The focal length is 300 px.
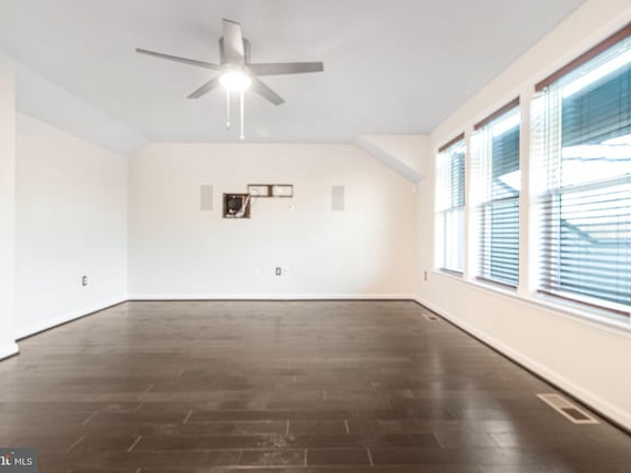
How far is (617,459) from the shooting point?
1524 millimetres

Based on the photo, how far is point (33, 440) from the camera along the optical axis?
1648 mm

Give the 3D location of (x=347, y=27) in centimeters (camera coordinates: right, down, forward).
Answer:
(24, -160, 227)

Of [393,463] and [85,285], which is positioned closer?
[393,463]

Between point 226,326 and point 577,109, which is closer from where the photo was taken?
point 577,109

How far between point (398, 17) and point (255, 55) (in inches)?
48.5

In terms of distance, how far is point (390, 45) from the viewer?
2.50 metres

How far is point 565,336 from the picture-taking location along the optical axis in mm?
2184

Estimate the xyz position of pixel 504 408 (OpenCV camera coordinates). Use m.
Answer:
(1.25, 1.15, 1.98)

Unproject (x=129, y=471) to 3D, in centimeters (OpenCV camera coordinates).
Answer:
(-91, 115, 145)

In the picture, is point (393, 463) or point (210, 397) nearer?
point (393, 463)

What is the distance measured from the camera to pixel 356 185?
531 cm

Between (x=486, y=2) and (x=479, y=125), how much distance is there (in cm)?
155

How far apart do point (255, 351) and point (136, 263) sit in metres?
3.49

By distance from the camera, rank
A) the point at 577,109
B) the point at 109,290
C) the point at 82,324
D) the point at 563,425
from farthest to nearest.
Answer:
the point at 109,290 > the point at 82,324 > the point at 577,109 > the point at 563,425

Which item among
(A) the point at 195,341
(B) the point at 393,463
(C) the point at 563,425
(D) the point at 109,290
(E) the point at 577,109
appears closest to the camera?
(B) the point at 393,463

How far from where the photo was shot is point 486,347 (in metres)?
3.04

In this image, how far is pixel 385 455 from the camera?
1556 millimetres

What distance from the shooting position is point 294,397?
2106 millimetres

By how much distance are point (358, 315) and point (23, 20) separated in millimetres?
4430

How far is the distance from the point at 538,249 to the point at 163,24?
3.51 m

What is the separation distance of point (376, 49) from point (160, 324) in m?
3.98

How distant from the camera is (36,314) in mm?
3517
